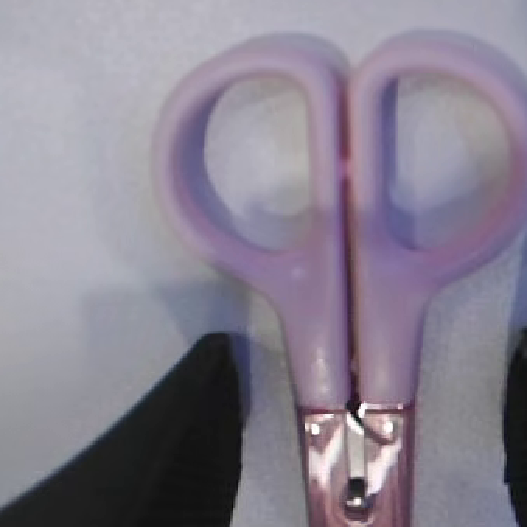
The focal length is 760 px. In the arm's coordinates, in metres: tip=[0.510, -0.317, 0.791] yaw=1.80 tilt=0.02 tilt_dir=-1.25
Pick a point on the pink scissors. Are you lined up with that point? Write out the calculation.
Pink scissors: at (350, 238)
Spot straight below the gripper: (369, 353)
Error right in the picture: about -0.003 m
Error up in the picture: about 0.022 m
Picture right, in the arm's axes = (cos(yaw), sin(yaw)) = (cos(1.80), sin(1.80)) = (-0.227, 0.974)
Picture up, in the arm's axes = (-sin(yaw), cos(yaw)) = (-0.974, -0.227)
Move = error right * picture right + error up * picture up = -0.003 * (-0.227, 0.974) + 0.022 * (-0.974, -0.227) = (-0.021, -0.008) m
Target = tip + move = (0.510, -0.317) + (-0.021, -0.008) = (0.489, -0.325) m
Distance to move = sqrt((-0.021)^2 + (-0.008)^2) = 0.022 m
Lined up (within 0.02 m)? 0.022 >= 0.02, so no
